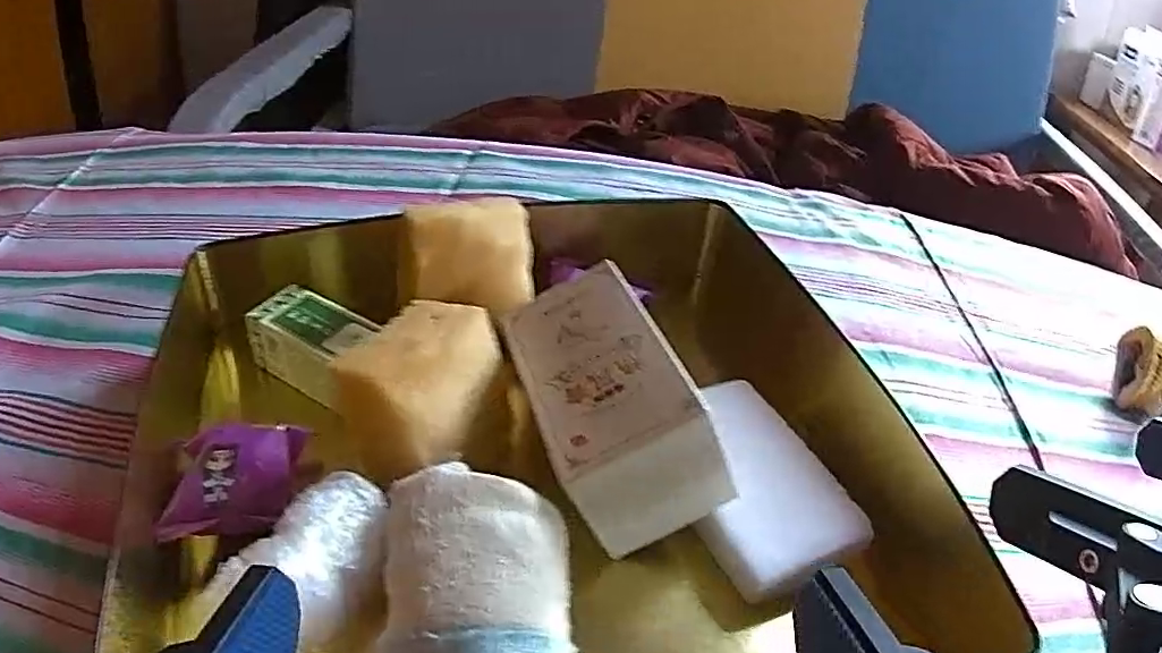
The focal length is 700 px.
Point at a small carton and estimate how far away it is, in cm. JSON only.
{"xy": [619, 412], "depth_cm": 22.5}
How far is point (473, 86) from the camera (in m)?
0.966
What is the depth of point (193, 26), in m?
1.191
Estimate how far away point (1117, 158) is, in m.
0.868
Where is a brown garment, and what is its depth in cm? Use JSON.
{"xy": [878, 157], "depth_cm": 75.4}
